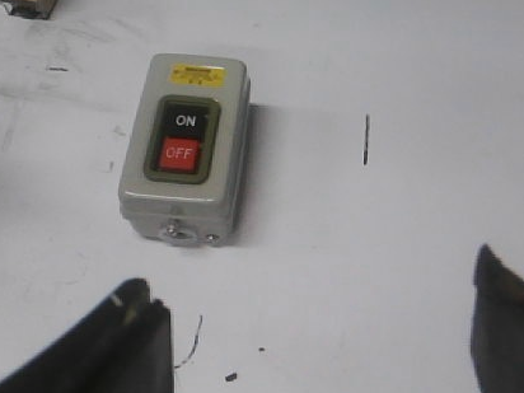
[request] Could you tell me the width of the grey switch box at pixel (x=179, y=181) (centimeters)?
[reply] It's about 6.1 cm across.
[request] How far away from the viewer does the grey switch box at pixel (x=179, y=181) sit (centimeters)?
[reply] 31.3 cm, roughly.
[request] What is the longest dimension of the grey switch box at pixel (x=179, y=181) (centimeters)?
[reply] Roughly 10.5 cm.
